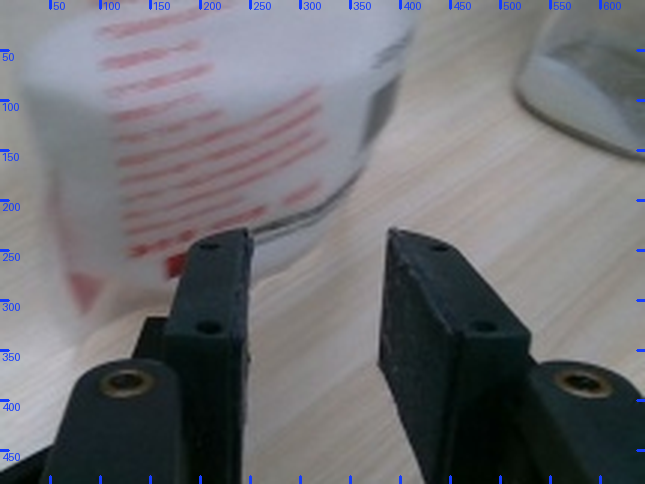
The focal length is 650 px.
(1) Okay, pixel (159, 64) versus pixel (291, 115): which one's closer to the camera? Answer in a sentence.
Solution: Depth-wise, of pixel (159, 64) and pixel (291, 115), the nearer is pixel (159, 64).
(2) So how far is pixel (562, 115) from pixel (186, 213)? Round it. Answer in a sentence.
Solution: The straight-line distance between pixel (562, 115) and pixel (186, 213) is 7 inches.
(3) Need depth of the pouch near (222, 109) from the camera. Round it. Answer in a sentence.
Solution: The pouch near (222, 109) has a depth from the camera of 5 inches.
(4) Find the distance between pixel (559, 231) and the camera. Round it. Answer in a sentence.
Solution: Pixel (559, 231) appears at a camera distance of 9 inches.
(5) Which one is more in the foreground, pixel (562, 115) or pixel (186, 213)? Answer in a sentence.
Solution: Comparing pixel (562, 115) with pixel (186, 213), the nearer to the camera is pixel (186, 213).
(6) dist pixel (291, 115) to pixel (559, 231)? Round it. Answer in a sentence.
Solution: Measured point to point, pixel (291, 115) and pixel (559, 231) are 5 inches apart.
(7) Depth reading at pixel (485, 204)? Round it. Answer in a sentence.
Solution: Relative to the camera, pixel (485, 204) sits at a depth of 9 inches.
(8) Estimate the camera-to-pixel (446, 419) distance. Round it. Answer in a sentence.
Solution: Along the camera's viewing axis, pixel (446, 419) is 3 inches out.
